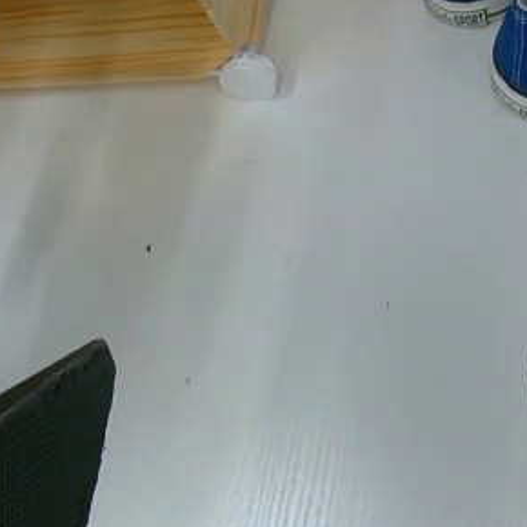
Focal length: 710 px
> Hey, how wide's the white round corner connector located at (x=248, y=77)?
3.7 cm
